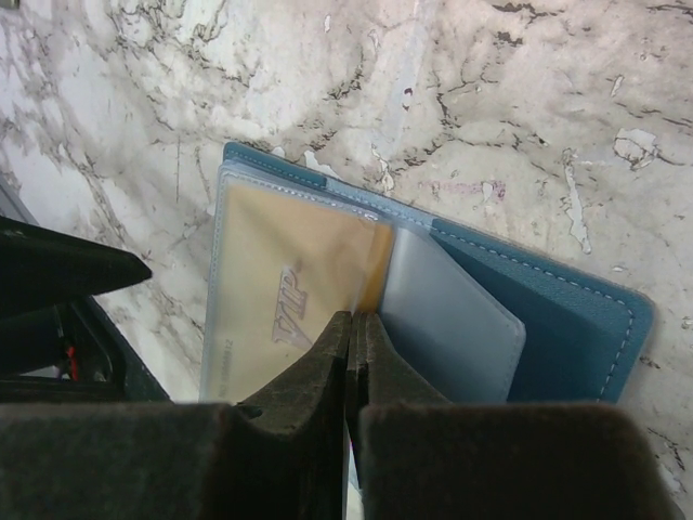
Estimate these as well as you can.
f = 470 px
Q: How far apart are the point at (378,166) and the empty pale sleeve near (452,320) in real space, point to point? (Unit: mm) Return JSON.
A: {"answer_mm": 51}
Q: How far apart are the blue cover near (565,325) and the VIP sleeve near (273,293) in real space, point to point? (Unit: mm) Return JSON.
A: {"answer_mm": 90}
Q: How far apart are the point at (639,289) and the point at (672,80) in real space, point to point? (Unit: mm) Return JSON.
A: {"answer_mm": 42}
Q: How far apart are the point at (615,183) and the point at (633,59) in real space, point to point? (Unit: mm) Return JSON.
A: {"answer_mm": 25}
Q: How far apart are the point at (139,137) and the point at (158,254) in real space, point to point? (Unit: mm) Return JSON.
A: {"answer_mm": 63}
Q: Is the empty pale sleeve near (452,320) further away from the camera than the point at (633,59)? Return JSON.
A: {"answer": true}
